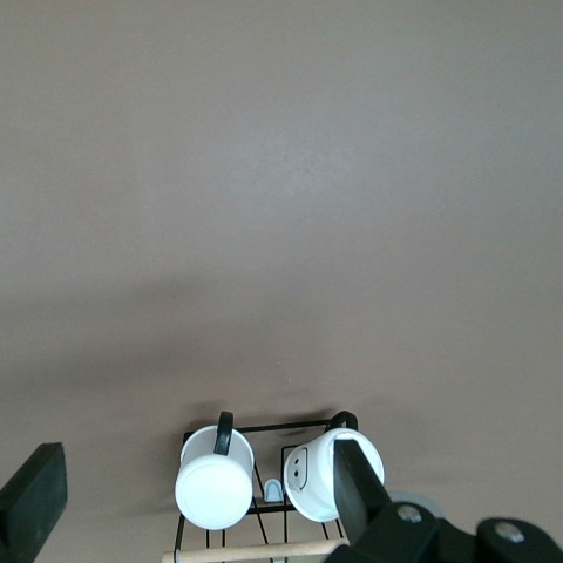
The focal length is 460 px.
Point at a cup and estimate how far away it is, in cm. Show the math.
Position in the image: (212, 483)
Endpoints: (212, 529), (216, 426)
Size in the image = √((216 − 212)² + (529 − 426)²) = 103 px
Actual size ≈ 11.8 cm
Depth = focal length × actual size ÷ size in the image = 460 × 11.8 ÷ 103 = 52.7 cm
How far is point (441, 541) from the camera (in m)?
0.098
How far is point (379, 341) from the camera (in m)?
0.629
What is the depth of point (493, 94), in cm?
57.4
